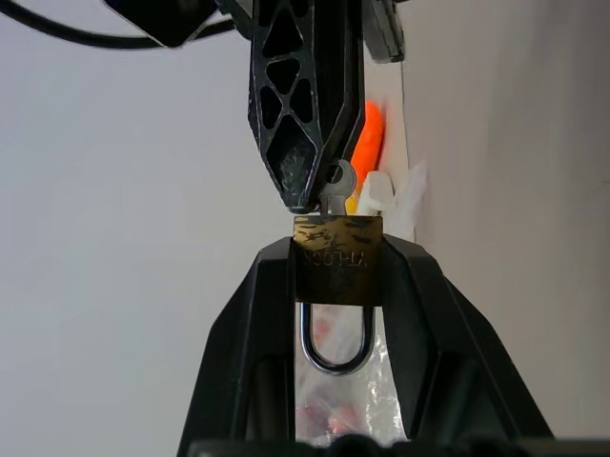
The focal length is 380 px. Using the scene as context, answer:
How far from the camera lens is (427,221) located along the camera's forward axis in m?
0.300

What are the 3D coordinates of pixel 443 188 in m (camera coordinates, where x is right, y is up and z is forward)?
(0.104, 0.031, 0.279)

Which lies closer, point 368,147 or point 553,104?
point 553,104

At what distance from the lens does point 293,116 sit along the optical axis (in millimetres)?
92

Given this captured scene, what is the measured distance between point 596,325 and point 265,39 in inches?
5.82

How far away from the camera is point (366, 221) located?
92mm

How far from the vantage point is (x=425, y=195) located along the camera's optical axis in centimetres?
31.1

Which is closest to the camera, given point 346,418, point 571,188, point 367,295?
point 367,295

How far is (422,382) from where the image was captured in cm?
6.4

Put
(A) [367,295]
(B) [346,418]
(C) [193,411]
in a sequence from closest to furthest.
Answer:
(C) [193,411]
(A) [367,295]
(B) [346,418]

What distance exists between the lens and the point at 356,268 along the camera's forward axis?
0.093 m

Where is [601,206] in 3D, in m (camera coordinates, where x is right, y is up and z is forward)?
(0.111, 0.009, 0.137)

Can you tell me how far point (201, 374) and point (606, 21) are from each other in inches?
7.53

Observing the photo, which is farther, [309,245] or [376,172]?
[376,172]

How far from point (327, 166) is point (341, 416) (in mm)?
377

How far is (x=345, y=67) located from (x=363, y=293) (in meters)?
0.058

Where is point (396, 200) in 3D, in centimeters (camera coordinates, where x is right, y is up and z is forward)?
(9.2, 3.0, 37.4)

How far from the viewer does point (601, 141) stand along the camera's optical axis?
0.141m

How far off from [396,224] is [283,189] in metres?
0.278

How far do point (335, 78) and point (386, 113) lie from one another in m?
0.403

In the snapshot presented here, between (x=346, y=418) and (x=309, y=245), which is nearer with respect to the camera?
(x=309, y=245)

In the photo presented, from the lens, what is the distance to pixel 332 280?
0.308 ft

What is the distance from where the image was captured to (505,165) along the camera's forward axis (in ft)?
0.663
